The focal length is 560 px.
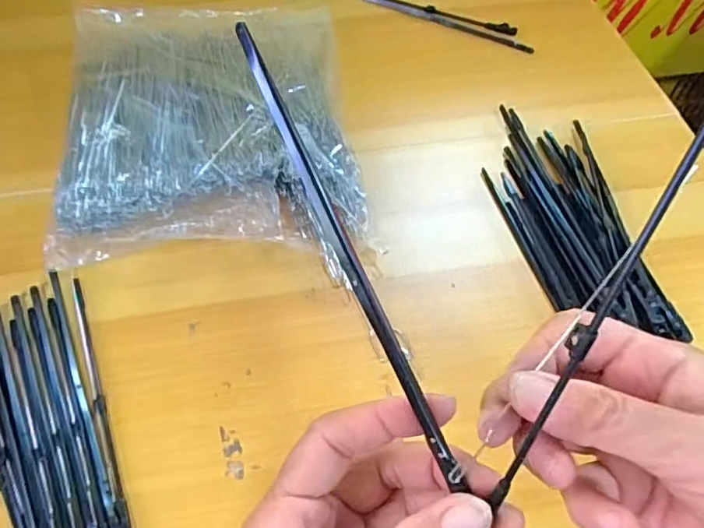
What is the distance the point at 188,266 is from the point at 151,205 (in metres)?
0.048

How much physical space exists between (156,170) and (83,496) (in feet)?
0.682

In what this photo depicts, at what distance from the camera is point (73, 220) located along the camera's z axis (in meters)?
0.370

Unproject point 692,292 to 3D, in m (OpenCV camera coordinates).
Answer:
(0.264, 0.022, 0.431)

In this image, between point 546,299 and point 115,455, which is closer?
point 115,455

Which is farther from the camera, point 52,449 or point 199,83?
point 199,83

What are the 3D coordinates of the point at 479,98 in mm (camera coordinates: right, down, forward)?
(128, -166, 559)

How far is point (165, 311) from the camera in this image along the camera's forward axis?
0.354 meters

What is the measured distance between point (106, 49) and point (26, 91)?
8.3 cm

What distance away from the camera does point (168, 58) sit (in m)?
0.442

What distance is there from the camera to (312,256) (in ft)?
1.242

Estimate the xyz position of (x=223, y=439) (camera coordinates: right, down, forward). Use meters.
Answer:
(-0.072, 0.099, 0.314)

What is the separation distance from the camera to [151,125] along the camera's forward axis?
0.402m

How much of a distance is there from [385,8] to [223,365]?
37.4cm

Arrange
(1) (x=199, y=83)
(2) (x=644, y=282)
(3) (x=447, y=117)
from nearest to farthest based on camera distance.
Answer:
(2) (x=644, y=282), (1) (x=199, y=83), (3) (x=447, y=117)

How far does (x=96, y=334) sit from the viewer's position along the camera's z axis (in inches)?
13.58

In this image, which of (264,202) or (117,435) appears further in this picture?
(264,202)

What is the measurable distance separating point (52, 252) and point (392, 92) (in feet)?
1.144

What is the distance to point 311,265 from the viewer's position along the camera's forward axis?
0.376 meters

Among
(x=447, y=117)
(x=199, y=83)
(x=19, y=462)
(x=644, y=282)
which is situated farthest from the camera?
(x=447, y=117)

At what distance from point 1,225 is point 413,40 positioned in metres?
0.390

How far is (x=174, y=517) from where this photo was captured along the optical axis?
0.292m

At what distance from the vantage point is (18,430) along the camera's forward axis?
0.311 meters
